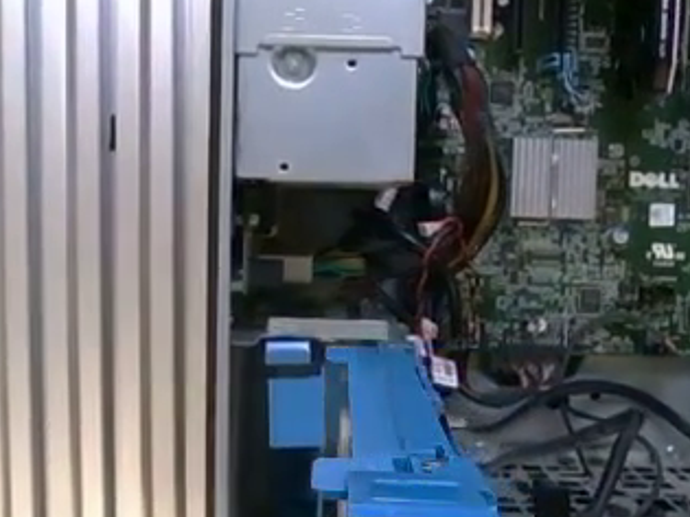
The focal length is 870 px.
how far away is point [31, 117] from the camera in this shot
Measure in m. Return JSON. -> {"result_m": 0.491}
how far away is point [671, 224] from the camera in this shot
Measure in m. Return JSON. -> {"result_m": 0.468}
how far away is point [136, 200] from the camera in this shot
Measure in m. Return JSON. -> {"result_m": 0.491}
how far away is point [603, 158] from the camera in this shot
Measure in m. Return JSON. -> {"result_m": 0.466}
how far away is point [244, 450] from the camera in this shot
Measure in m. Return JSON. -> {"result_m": 0.349}
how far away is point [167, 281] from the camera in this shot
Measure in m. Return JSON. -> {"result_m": 0.493}
